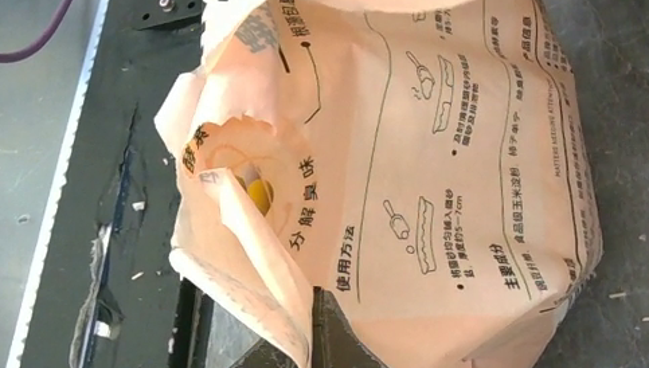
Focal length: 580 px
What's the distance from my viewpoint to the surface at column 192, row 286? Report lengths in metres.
approx. 0.341 m

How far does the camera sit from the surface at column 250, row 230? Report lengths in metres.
approx. 0.109 m

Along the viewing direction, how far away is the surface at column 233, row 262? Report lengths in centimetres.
approx. 10.8 cm

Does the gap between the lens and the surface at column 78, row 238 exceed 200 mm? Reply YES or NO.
YES

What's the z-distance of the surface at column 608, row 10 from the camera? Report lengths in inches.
approx. 12.1 in

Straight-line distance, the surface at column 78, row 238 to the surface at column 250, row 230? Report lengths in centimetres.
approx. 31.1 cm

